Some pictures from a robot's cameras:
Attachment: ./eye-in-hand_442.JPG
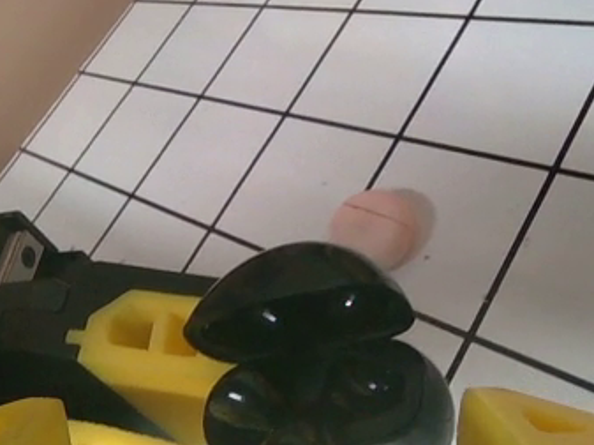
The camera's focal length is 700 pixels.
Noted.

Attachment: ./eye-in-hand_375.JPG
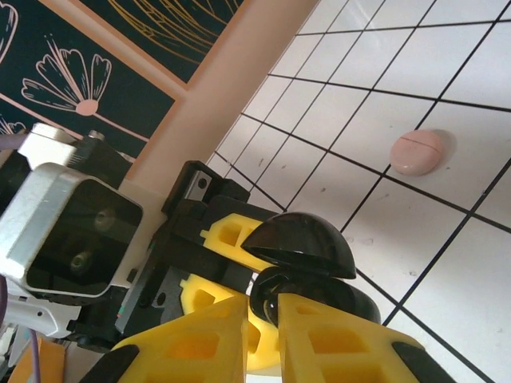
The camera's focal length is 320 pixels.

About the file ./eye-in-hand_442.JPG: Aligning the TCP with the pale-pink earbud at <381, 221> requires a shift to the right.
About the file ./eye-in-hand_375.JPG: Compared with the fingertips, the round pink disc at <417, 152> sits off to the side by 15.6 centimeters right.
